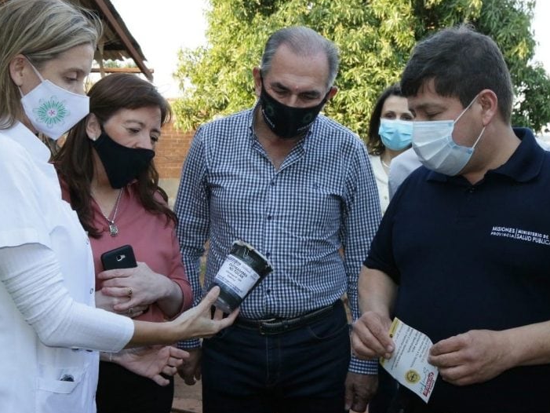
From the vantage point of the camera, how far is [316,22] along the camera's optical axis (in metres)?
12.4

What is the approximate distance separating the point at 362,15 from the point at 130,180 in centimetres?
1006

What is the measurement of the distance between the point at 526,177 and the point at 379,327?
70 cm

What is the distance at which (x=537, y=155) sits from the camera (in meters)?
2.09

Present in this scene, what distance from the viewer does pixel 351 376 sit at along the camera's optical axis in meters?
2.96

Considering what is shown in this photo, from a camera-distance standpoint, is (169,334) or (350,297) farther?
(350,297)

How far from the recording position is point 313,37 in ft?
9.56

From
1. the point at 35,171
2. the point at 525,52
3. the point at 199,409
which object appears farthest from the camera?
the point at 525,52

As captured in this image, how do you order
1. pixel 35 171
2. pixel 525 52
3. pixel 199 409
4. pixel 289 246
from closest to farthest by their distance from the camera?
pixel 35 171, pixel 289 246, pixel 199 409, pixel 525 52

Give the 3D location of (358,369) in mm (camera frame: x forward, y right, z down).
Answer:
(2948, 381, 746)

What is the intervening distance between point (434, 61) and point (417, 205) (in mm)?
516

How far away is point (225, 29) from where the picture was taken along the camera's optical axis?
13.6 meters

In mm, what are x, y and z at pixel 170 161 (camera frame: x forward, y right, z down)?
(16385, -2666, -1153)

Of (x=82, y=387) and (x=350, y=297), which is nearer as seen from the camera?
(x=82, y=387)

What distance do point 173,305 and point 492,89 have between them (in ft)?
5.04

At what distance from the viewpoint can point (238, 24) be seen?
13488 millimetres

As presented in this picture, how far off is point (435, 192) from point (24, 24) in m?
1.49

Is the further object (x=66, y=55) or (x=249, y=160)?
(x=249, y=160)

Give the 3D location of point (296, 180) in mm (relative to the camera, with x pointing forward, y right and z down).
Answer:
(2928, 100, -116)

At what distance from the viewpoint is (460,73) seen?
2.16m

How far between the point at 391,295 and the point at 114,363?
114 centimetres

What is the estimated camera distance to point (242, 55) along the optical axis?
1269cm

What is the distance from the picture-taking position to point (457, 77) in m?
2.16
